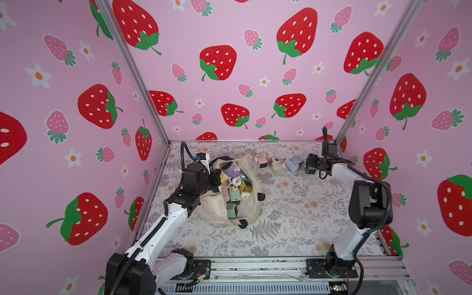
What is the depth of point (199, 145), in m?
1.220
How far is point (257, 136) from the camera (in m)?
1.245
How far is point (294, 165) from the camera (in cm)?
104.9
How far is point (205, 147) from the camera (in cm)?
120.6
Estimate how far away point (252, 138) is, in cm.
126.5
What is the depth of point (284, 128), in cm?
119.5
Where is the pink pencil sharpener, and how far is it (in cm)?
(261, 157), 107.6 cm
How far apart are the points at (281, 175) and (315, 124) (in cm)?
41.8
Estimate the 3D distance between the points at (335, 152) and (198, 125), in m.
0.822
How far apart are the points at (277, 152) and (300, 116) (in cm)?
26.5
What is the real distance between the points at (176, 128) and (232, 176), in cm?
54.4
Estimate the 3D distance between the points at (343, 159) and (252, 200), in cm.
45.6
